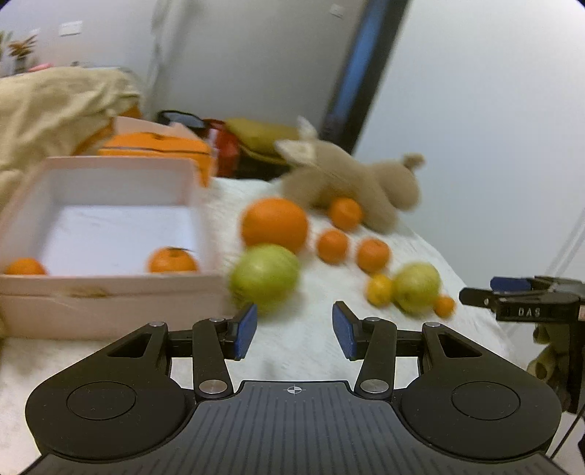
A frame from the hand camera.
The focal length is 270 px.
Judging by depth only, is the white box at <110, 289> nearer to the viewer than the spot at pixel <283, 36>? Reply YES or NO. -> YES
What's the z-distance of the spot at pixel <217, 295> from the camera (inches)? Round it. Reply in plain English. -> Looking through the camera, the spot at pixel <217, 295> is about 7 in away.
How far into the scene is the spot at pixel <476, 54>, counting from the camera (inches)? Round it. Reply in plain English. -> Relative to the camera, the spot at pixel <476, 54> sits at a depth of 19 in.
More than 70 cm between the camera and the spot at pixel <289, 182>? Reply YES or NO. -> NO
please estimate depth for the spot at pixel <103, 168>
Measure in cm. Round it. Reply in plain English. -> The camera sees the spot at pixel <103, 168> at a depth of 25 cm.
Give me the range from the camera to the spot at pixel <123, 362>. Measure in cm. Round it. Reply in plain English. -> From the viewpoint of this photo, the spot at pixel <123, 362> is 6 cm away.
